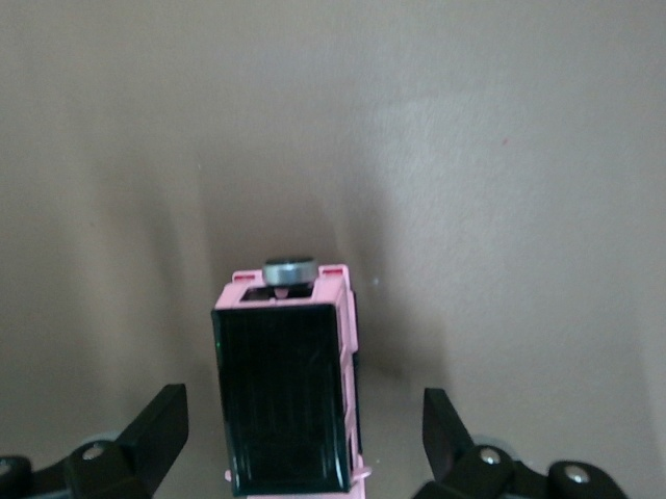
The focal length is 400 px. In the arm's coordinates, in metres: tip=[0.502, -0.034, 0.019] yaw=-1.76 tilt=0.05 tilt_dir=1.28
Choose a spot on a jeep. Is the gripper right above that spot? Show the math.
Jeep: at (285, 390)
Going straight down, the gripper lands at: (309, 397)
Offset right in the picture ~ -0.005 m
Offset up in the picture ~ 0.016 m
Picture right, in the arm's axes = (cos(yaw), sin(yaw)) = (cos(-1.76), sin(-1.76)) = (-0.188, -0.982)
Picture up, in the arm's axes = (-sin(yaw), cos(yaw)) = (0.982, -0.188)
Move = offset right * picture right + offset up * picture up = -0.005 * (-0.188, -0.982) + 0.016 * (0.982, -0.188) = (0.017, 0.002) m
Target = tip + move = (0.502, -0.034) + (0.017, 0.002) = (0.519, -0.032) m
Distance to move = sqrt(0.017**2 + 0.002**2) = 0.017 m
Lined up (within 0.02 m)? 0.017 < 0.02, so yes
